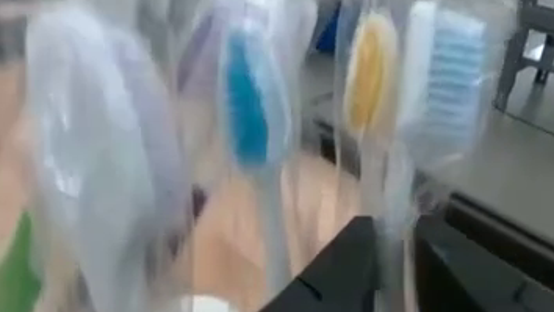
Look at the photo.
Operator: How far apart are the surface at (x=512, y=235) and the surface at (x=248, y=282) in real space, point to point? Reply in plain English.
Robot: It's about 15.6 centimetres.
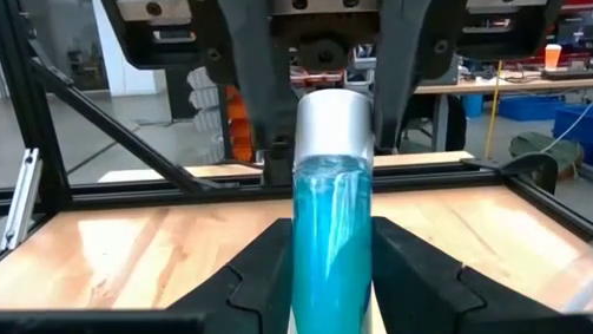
Operator: How far apart are the surface at (x=442, y=12) and the surface at (x=291, y=247) in real space, point to point? Reply in plain English.
Robot: It's about 10.1 centimetres.
